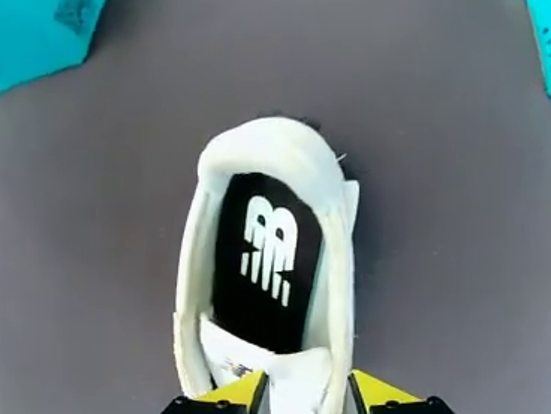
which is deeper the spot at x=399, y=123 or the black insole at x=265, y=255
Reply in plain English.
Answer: The spot at x=399, y=123 is more distant.
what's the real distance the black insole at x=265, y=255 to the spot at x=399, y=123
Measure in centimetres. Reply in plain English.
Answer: ~13.0 centimetres
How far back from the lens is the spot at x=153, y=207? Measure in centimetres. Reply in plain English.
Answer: I'd say 22.1 centimetres.
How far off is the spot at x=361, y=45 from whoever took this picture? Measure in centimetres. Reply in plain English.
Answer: I'd estimate 20.9 centimetres.
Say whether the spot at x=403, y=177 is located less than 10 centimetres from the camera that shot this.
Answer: no
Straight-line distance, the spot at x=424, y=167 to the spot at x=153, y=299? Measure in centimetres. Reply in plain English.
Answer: ~22.1 centimetres
